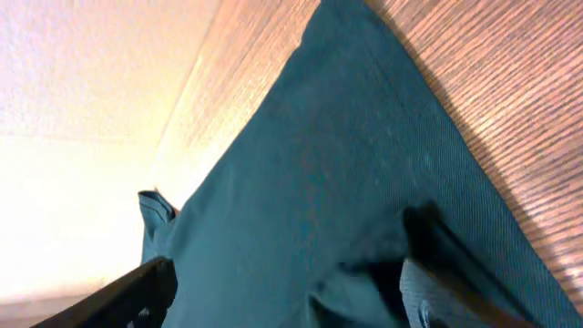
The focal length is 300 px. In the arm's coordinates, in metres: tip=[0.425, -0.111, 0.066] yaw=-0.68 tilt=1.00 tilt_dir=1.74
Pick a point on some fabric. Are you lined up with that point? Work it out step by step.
Fabric: at (347, 154)
Spot straight below the gripper: (408, 251)
Error right in the picture ≈ -0.037 m
Error up in the picture ≈ 0.054 m
Picture right, in the arm's axes = (cos(yaw), sin(yaw)) = (cos(-0.68), sin(-0.68)) = (0.778, -0.629)
Picture up, in the arm's axes = (-sin(yaw), cos(yaw)) = (0.629, 0.778)
Move = error right × picture right + error up × picture up = -0.037 × (0.778, -0.629) + 0.054 × (0.629, 0.778) = (0.005, 0.065) m
New position = tip + move = (0.425, -0.111) + (0.005, 0.065) = (0.430, -0.046) m
Distance to move = √(0.005² + 0.065²) = 0.065 m
Lined up (within 0.02 m)? 0.065 ≥ 0.02, so no
